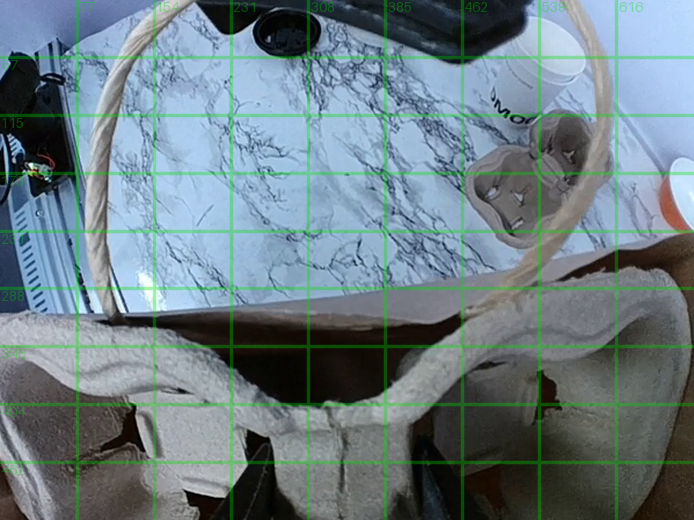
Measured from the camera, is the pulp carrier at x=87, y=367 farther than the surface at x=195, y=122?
no
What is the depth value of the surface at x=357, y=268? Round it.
~40cm
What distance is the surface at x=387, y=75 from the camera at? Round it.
~47cm
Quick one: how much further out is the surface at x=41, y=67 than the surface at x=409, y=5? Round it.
~43cm
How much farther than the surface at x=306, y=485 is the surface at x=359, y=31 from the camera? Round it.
~43cm
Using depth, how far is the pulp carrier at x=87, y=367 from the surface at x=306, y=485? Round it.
~5cm
